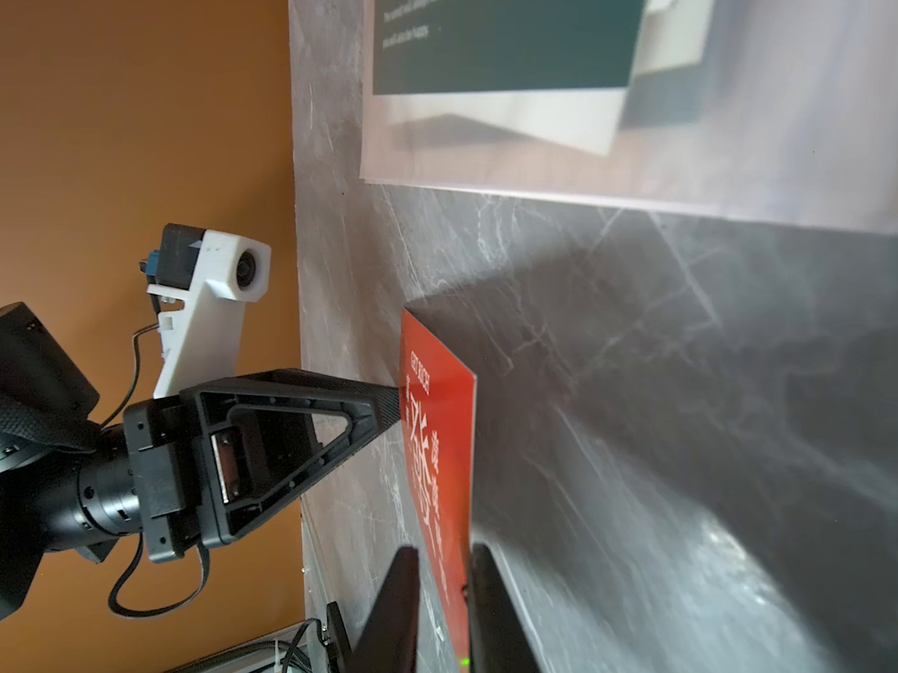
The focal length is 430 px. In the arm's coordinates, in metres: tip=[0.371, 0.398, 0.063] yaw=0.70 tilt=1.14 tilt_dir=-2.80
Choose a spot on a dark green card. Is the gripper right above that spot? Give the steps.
Dark green card: pixel (494, 16)
Where the gripper would land: (601, 515)
Offset right in the image ~ -0.016 m
Offset up in the image ~ 0.116 m
Image right, in the arm's axes = (cos(yaw), sin(yaw)) = (cos(0.70), sin(0.70)) = (0.765, 0.644)
Image up, in the arm's axes = (-sin(yaw), cos(yaw)) = (-0.644, 0.765)
Move = offset right * image right + offset up * image up = -0.016 * (0.765, 0.644) + 0.116 * (-0.644, 0.765) = (-0.087, 0.078) m
Target = tip + move = (0.371, 0.398) + (-0.087, 0.078) = (0.284, 0.476) m
Distance to move = sqrt((-0.087)**2 + 0.078**2) = 0.117 m
Lined up (within 0.02 m)? 0.117 >= 0.02, so no
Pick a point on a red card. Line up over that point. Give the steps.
Red card: pixel (430, 436)
Where the gripper would land: (601, 515)
Offset right in the image ~ -0.060 m
Offset up in the image ~ 0.002 m
Image right, in the arm's axes = (cos(yaw), sin(yaw)) = (cos(0.70), sin(0.70)) = (0.765, 0.644)
Image up, in the arm's axes = (-sin(yaw), cos(yaw)) = (-0.644, 0.765)
Move = offset right * image right + offset up * image up = -0.060 * (0.765, 0.644) + 0.002 * (-0.644, 0.765) = (-0.047, -0.037) m
Target = tip + move = (0.371, 0.398) + (-0.047, -0.037) = (0.324, 0.361) m
Distance to move = sqrt((-0.047)**2 + (-0.037)**2) = 0.060 m
Lined up before moving (within 0.02 m)? 0.060 >= 0.02, so no
